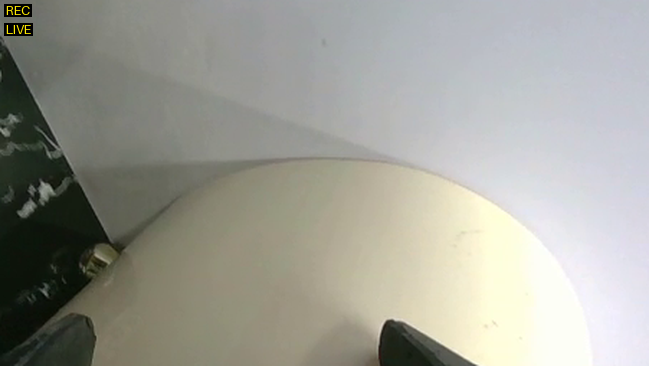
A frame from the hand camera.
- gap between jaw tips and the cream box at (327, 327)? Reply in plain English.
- approx 2.4 centimetres
